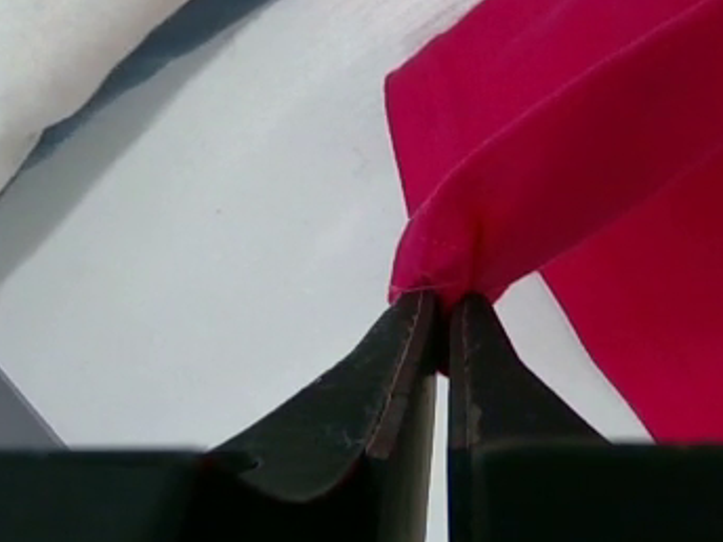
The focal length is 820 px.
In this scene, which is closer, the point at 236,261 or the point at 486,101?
the point at 486,101

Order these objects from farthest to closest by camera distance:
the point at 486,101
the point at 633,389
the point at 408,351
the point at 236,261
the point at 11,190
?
the point at 11,190, the point at 236,261, the point at 633,389, the point at 486,101, the point at 408,351

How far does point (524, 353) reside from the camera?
0.842 feet

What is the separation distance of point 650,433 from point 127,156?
195 millimetres

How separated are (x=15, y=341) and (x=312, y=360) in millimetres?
135

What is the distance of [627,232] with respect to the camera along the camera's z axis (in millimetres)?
223

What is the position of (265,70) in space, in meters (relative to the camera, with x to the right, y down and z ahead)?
(-0.029, -0.061, 0.253)

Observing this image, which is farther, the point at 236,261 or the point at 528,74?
the point at 236,261

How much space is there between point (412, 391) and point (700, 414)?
17.2 centimetres

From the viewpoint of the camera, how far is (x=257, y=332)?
29.8cm

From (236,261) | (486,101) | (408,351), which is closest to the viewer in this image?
(408,351)

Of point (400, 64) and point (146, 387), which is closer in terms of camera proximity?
point (400, 64)

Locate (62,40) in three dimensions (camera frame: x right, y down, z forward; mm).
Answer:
(-69, -54, 198)

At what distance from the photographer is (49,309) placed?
1.106 feet

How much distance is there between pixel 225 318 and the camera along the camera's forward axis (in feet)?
0.989

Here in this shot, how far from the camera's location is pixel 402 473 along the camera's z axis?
2.79 inches

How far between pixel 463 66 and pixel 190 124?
0.097 metres

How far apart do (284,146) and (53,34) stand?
81 millimetres

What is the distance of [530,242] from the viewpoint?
0.158 m

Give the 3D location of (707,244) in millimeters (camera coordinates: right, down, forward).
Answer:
(95, -7, 216)

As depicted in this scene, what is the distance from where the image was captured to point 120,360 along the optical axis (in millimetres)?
333

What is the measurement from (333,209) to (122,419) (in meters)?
0.143

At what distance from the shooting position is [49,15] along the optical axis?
7.62 inches
